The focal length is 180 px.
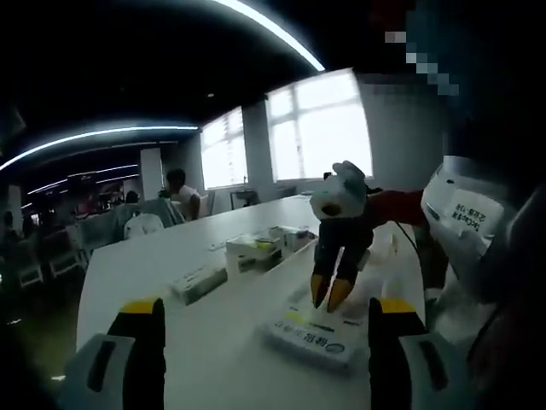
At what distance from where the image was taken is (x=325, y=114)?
7.837 feet

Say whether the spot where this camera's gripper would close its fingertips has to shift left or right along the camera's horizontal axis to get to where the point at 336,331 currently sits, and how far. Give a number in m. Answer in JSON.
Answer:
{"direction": "right", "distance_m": 0.079}

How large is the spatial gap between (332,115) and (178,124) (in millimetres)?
3676

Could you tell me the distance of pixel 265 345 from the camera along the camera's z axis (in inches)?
7.59

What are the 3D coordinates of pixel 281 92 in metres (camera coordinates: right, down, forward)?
(0.193, -2.261, 2.739)

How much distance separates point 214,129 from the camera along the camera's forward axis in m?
4.039

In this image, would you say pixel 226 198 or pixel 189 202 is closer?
pixel 189 202

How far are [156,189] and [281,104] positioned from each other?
14.857 ft

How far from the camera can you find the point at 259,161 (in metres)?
3.341

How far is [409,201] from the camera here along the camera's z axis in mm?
251

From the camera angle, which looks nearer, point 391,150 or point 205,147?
point 391,150

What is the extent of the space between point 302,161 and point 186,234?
8.121ft

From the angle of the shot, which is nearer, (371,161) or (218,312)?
(218,312)

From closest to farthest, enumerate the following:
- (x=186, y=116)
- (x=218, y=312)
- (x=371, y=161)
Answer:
(x=218, y=312) < (x=371, y=161) < (x=186, y=116)

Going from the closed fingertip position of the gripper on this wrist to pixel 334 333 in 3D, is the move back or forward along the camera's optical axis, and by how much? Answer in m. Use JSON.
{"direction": "forward", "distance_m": 0.041}

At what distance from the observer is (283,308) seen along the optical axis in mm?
225

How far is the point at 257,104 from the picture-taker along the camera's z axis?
3.048 meters

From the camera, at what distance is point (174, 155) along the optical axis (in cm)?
539.7

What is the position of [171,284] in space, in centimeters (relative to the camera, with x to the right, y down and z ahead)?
(-19.8, 13.7, 30.4)

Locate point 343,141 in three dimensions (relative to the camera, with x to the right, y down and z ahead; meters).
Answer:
(1.073, -1.103, 2.341)

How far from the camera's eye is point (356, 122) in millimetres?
2128

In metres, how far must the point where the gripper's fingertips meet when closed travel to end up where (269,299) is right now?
0.198

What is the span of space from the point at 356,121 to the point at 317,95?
0.787 meters

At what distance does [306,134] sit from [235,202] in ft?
6.206

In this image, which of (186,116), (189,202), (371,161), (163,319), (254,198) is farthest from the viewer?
(186,116)

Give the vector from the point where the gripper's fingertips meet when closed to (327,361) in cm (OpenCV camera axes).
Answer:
(6.2, 10.2, 1.3)

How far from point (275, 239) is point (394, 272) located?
0.288 m
